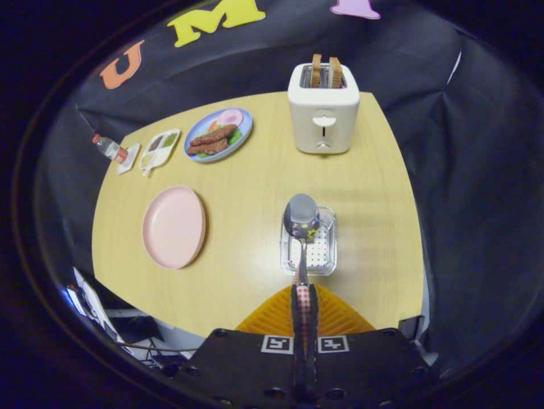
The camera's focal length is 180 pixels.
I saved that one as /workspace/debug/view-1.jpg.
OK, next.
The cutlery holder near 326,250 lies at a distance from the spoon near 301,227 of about 72 mm.
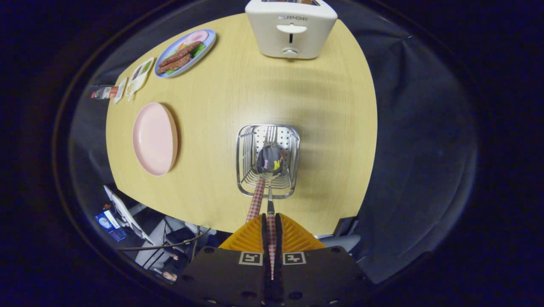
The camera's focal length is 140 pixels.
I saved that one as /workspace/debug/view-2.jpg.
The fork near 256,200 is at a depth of 154 mm.
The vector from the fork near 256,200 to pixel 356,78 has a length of 336 mm.
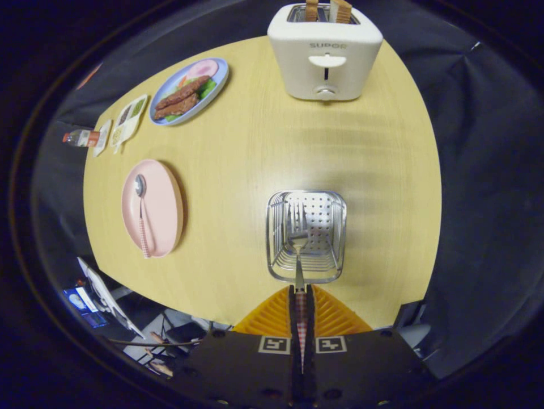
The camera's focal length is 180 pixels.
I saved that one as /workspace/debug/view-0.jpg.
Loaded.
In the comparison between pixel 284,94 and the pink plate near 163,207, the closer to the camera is pixel 284,94.
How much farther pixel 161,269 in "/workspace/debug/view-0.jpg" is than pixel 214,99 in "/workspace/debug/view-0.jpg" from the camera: 49 mm.
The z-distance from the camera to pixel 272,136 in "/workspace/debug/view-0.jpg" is 273 mm.
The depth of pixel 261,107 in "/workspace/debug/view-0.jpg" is 274 mm.
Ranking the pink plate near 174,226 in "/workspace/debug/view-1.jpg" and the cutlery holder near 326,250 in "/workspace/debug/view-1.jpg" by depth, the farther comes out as the pink plate.
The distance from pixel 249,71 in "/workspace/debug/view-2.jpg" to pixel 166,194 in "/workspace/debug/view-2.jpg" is 450 mm.
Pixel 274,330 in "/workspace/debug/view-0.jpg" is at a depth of 74 mm.
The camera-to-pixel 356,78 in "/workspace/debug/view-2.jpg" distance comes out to 216 mm.
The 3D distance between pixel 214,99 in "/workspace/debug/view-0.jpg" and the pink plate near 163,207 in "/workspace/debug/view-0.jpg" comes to 259 mm.
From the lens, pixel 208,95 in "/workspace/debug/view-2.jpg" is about 245 mm away.
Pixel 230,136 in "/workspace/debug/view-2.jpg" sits 267 mm from the camera.
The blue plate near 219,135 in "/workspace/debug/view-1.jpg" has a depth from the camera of 427 mm.
